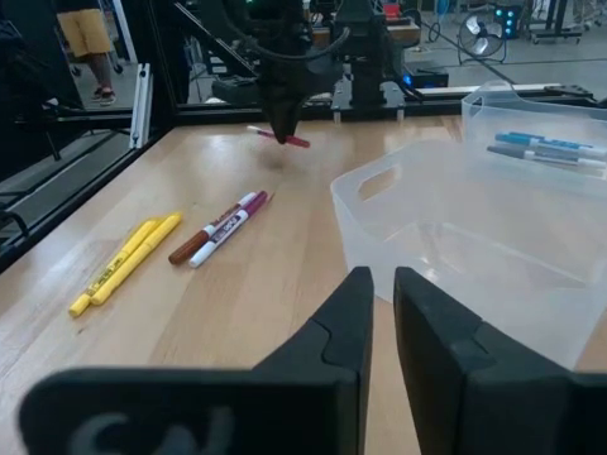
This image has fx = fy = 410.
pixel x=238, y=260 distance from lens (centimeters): 38.5
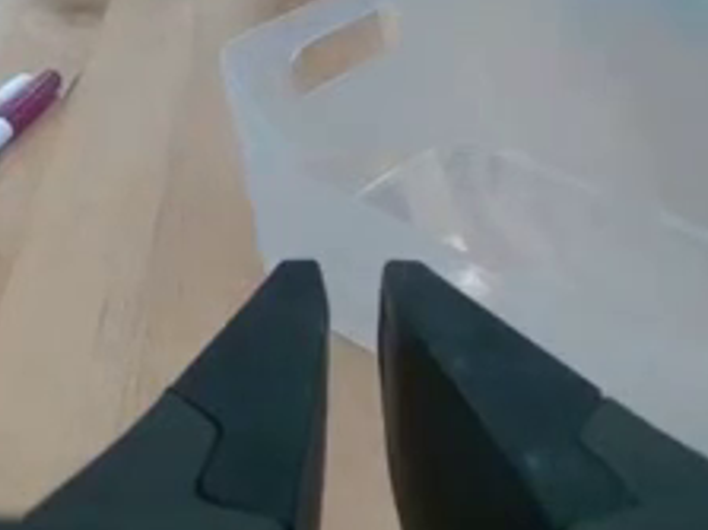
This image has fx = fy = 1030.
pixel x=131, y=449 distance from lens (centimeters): 6.7
